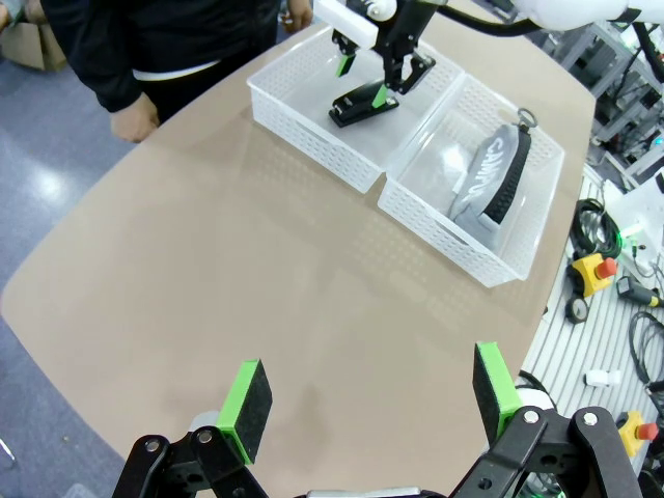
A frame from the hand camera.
| the surface at (505, 148) depth from viewpoint | 0.506 m |
| the surface at (88, 92) depth from viewpoint | 1.515 m |
| the surface at (199, 18) depth from viewpoint | 0.493 m |
| the surface at (37, 374) depth from viewpoint | 1.028 m |
| the surface at (283, 172) depth from viewpoint | 0.486 m |
